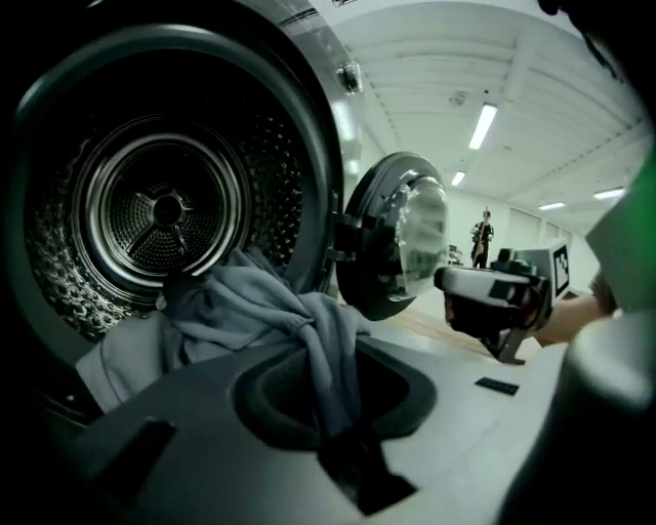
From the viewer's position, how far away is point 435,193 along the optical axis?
0.329 meters

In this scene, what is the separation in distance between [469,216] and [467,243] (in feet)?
2.778

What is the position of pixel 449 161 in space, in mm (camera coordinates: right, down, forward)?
(3053, -2527, 2910)

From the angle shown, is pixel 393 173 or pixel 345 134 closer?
pixel 345 134

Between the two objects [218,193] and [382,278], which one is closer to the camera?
[382,278]

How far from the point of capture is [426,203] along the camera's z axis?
318mm

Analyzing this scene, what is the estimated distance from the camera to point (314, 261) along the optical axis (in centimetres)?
28.1

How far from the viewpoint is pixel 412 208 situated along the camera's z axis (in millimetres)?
286

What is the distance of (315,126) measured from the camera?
0.575 ft

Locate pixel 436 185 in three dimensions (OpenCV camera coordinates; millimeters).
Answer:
(274, -195, 324)

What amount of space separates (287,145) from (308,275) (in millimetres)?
323

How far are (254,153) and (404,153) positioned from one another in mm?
432

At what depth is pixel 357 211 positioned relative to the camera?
0.861ft

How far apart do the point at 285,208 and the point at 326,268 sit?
26.3cm

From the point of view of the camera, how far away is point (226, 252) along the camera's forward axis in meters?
0.515

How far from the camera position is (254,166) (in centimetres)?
45.1

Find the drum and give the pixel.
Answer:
(155,211)
